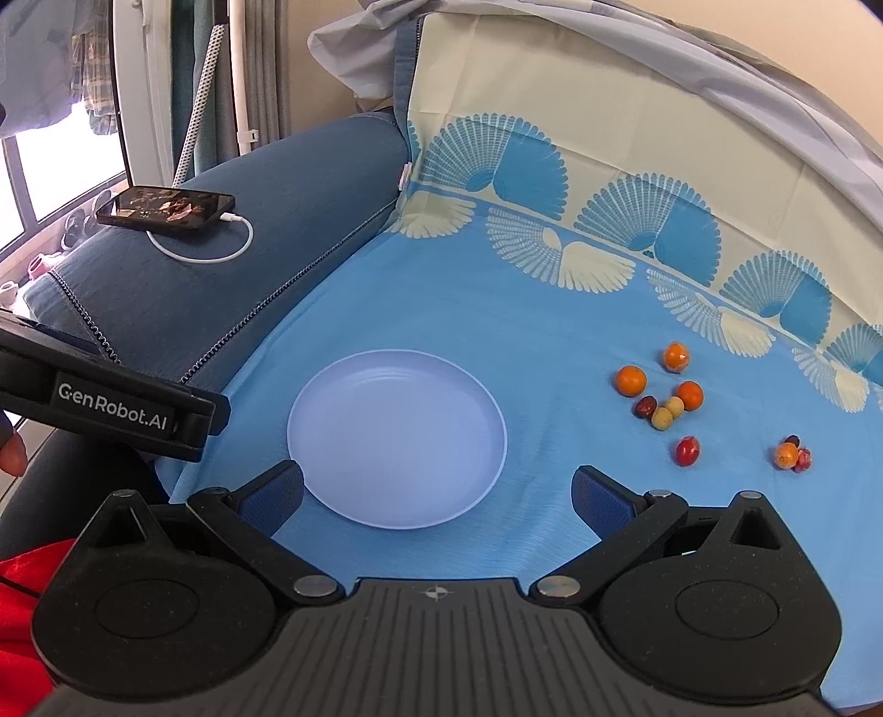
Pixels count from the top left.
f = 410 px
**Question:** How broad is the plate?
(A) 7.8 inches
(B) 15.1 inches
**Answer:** (A)

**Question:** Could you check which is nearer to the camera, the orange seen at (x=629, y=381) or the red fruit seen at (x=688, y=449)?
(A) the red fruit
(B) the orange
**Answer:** (A)

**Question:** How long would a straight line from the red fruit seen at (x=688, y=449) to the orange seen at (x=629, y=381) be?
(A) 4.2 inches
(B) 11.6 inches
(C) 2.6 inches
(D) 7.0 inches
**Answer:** (A)

